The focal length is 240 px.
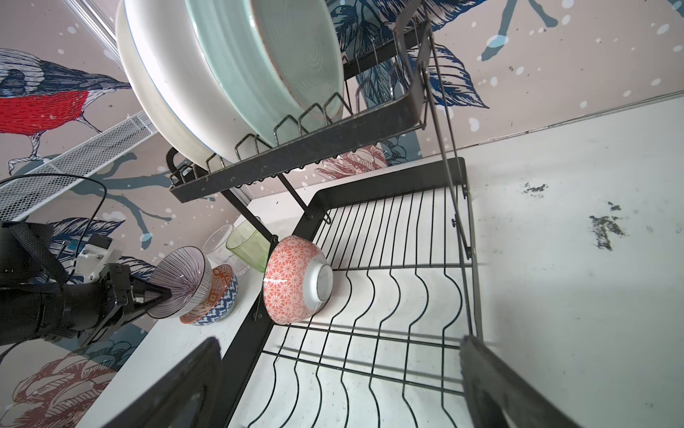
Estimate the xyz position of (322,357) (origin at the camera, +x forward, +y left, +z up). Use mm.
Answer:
(297, 23, -170)

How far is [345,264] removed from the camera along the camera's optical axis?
1.255 feet

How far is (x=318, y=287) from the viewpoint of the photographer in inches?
12.25

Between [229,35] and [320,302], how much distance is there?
280 millimetres

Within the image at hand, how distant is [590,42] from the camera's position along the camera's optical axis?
362 mm

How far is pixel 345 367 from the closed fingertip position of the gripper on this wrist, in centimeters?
21.6

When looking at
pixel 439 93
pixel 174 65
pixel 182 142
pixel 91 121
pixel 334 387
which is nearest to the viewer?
pixel 174 65

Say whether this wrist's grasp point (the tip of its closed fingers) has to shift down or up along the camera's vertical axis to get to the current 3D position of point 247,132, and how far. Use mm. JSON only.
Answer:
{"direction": "up", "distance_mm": 115}

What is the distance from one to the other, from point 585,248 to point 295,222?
1.664 ft

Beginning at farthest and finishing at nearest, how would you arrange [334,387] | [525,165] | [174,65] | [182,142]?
[525,165] > [334,387] > [182,142] > [174,65]

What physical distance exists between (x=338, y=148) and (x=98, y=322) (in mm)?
409

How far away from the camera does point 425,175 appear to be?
0.400 metres

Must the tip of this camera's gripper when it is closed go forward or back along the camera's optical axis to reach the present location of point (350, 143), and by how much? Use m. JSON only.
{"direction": "forward", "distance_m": 0.058}

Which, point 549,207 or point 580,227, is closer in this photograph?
point 580,227

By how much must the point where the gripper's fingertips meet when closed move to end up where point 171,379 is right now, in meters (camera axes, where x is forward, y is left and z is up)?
(-0.024, 0.049, 0.004)

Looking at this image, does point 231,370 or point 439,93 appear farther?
point 439,93

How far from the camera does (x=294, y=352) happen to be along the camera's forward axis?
0.318m

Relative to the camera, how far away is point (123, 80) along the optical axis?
2.100ft

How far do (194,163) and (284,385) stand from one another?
0.863 ft

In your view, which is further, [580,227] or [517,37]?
[517,37]

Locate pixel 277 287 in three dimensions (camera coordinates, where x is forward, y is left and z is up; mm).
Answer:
(295, 78, -89)

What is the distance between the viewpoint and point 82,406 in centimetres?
51.8

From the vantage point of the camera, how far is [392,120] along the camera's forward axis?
5.29 inches

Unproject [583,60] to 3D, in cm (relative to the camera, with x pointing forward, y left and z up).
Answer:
(37.6, -38.1, 22.0)

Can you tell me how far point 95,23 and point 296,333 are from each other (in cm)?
83.9

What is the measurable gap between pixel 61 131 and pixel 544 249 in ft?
3.047

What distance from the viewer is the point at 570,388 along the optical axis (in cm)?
19.8
